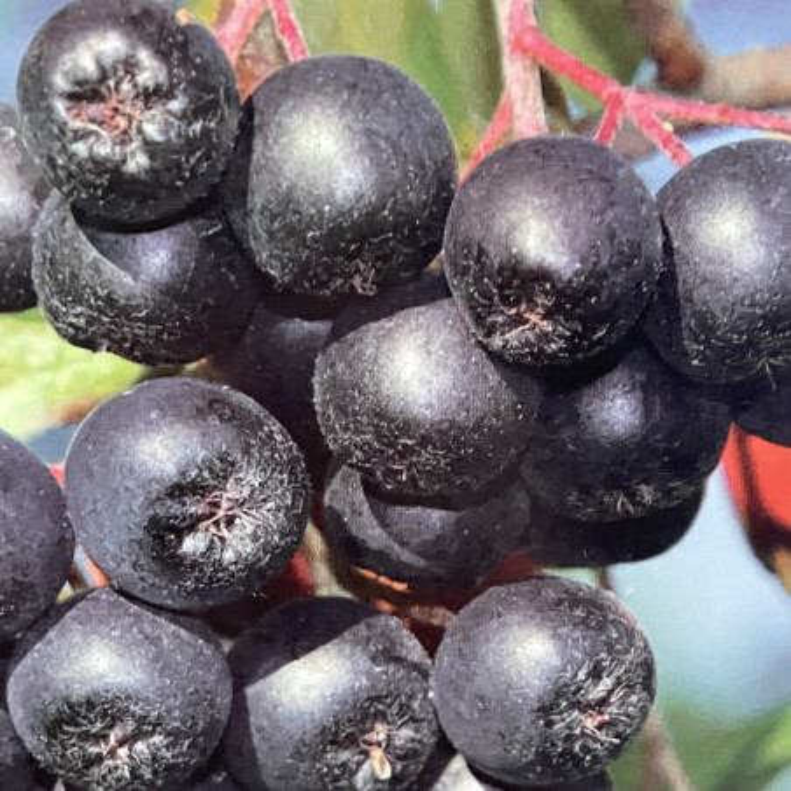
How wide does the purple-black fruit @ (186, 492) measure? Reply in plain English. My estimate is 0.010 m.
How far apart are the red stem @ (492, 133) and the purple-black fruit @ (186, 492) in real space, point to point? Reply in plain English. I'd say 0.023 m.
